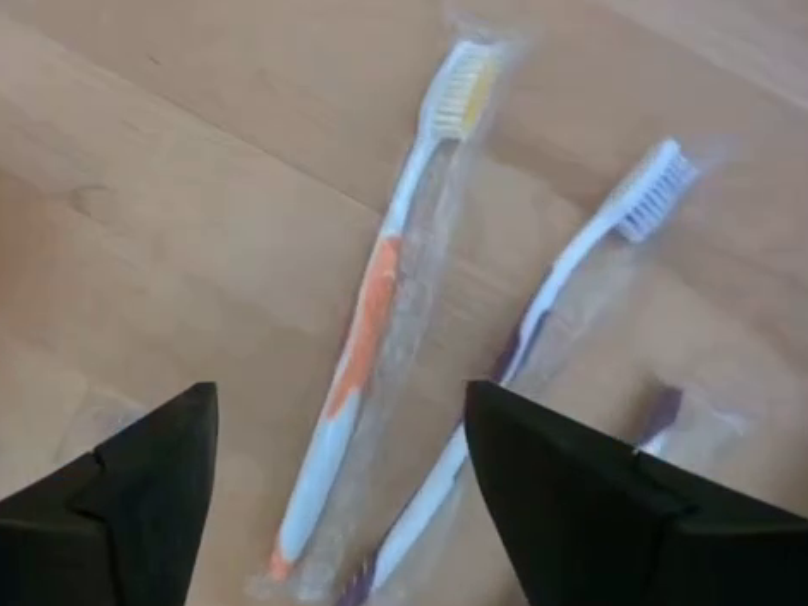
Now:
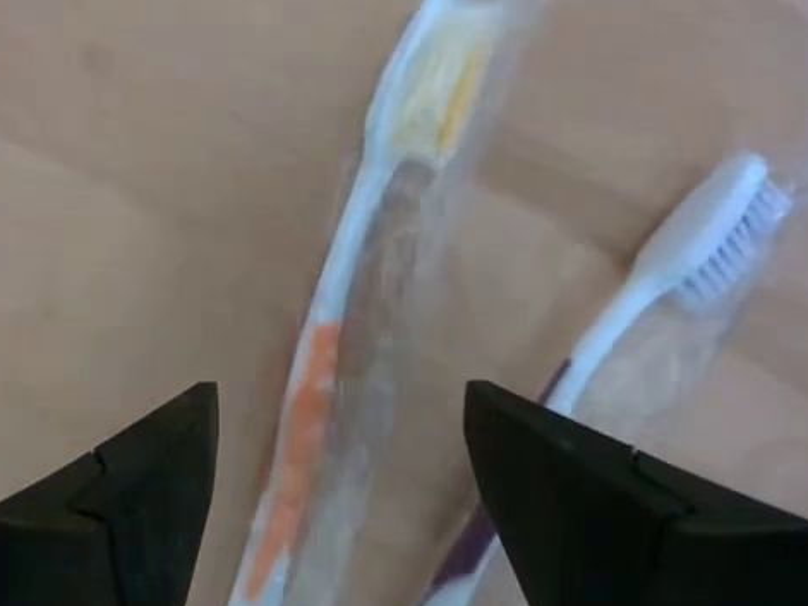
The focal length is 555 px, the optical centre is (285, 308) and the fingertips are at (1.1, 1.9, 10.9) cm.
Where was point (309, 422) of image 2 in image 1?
[378, 299]
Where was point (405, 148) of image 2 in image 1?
[443, 131]
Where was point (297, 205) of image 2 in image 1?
[376, 162]
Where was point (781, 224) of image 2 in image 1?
[692, 183]
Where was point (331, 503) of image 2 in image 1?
[390, 360]
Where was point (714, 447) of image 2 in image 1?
[651, 338]
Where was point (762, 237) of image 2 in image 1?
[679, 191]
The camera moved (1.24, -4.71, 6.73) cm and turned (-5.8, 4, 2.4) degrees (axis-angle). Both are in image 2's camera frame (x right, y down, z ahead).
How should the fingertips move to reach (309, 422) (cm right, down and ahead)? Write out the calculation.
Match in image 1: (378, 299)
Lens distortion: small
Corrected for the turn = (378, 299) rotated by (5.8, -4, -2.4) degrees = (337, 240)
Disparity in y = 240 − 422 = -182 px
Pixels from centre = 240 − 308 = -68 px
Depth = (focal length × move down − pixels from centre × move ahead) / disparity = (555 × (-4.71) − (-68) × 6.73) / (-182) = (-2614.05 − (-457.64)) / (-182) = -2156.41 / (-182) = 11.8 cm
Right of the camera = (x − centre x) × depth / focal length = (309 − 285) × 11.8 / 555 = 0.5 cm
Down from the camera = (y − centre y) × depth / focal length = (422 − 308) × 11.8 / 555 = 2.4 cm
Offset = (right, down, depth) − fingertips = (0.5, 2.4, 11.8) − (1.1, 1.9, 10.9) = (-0.6, 0.5, 0.9) cm
Would the fingertips close on that exact spot? maybe
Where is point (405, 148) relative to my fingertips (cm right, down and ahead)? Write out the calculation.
Match in image 1: (443, 131)
Lens distortion: small
Corrected for the turn = (443, 131) rotated by (5.8, -4, -2.4) degrees = (398, 65)
Disparity in y = 65 − 148 = -83 px
Pixels from centre = 65 − 308 = -243 px
Depth = (focal length × move down − pixels from centre × move ahead) / disparity = (555 × (-4.71) − (-243) × 6.73) / (-83) = (-2614.05 − (-1635.39)) / (-83) = -978.66 / (-83) = 11.8 cm
Right of the camera = (x − centre x) × depth / focal length = (405 − 285) × 11.8 / 555 = 2.6 cm
Down from the camera = (y − centre y) × depth / focal length = (148 − 308) × 11.8 / 555 = -3.4 cm
Offset = (right, down, depth) − fingertips = (2.6, -3.4, 11.8) − (1.1, 1.9, 10.9) = (1.5, -5.3, 0.9) cm
Would the fingertips close on that exact spot? no
